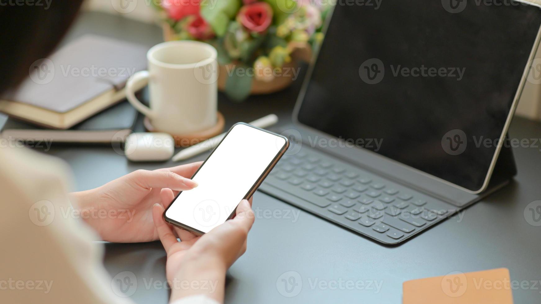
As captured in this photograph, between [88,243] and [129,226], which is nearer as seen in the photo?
[88,243]

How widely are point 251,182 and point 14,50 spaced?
1.31 ft

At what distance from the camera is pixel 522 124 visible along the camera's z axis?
0.92 metres

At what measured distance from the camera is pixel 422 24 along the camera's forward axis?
0.76m

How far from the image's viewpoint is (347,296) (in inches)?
21.5

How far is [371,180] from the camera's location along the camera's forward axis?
75 cm

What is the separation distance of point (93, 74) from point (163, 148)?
0.26m

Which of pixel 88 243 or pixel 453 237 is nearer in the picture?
pixel 88 243

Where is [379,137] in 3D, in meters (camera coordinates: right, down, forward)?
(0.18, -0.02, 0.81)

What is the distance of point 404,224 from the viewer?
25.9 inches

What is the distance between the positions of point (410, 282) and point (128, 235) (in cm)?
34

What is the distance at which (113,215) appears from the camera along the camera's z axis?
62cm

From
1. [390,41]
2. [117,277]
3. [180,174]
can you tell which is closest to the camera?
[117,277]

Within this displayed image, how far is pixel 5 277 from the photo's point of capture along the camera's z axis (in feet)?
0.92

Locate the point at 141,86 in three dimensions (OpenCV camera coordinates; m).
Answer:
(-0.24, -0.12, 0.92)

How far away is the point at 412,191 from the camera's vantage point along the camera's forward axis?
0.73 m

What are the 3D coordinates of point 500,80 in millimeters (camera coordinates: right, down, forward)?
(322, -101, 688)

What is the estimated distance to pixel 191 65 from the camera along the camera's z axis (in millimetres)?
820

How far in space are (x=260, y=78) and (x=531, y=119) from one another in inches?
20.7

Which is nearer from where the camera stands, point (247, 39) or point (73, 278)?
point (73, 278)

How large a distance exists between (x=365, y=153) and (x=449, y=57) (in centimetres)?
20

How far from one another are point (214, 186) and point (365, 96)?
336mm

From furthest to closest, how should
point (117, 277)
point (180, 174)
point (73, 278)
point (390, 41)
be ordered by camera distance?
1. point (390, 41)
2. point (180, 174)
3. point (117, 277)
4. point (73, 278)
